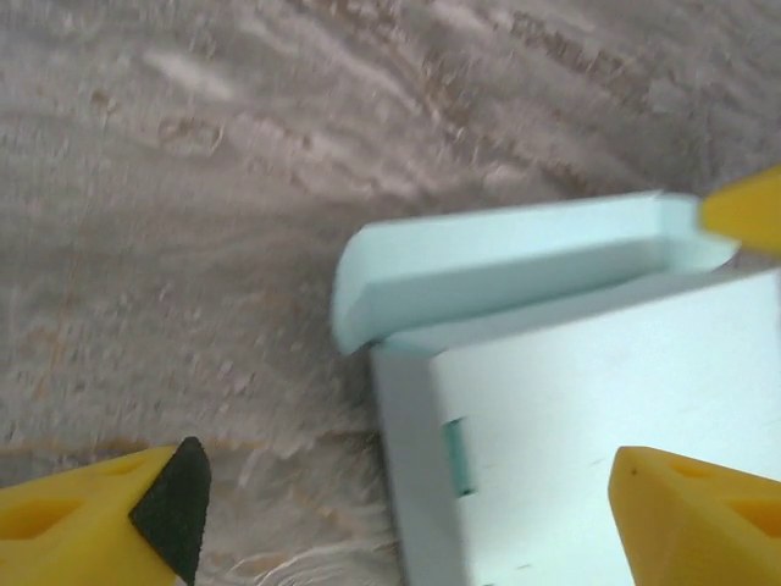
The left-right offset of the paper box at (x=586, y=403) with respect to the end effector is 0.055 metres right.
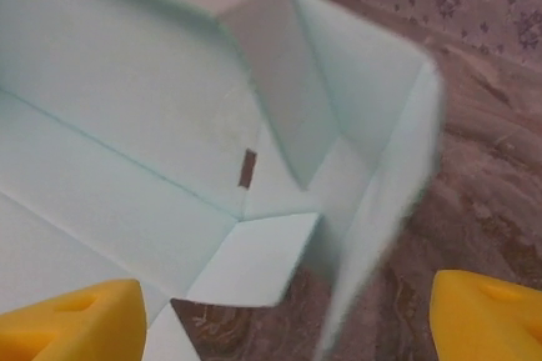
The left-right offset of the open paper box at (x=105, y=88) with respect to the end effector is 0.069 metres left.
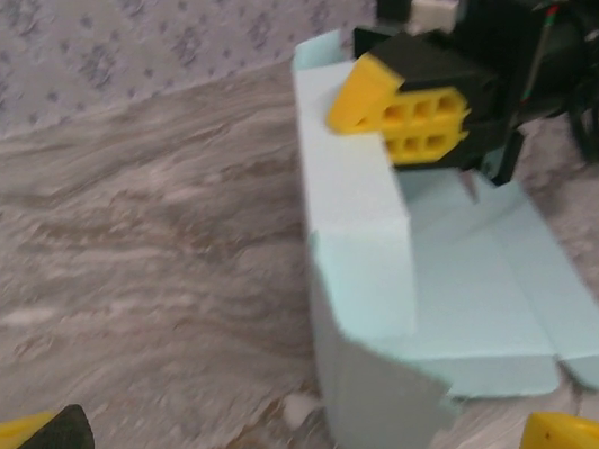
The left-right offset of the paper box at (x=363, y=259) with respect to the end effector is 0.024 metres right.
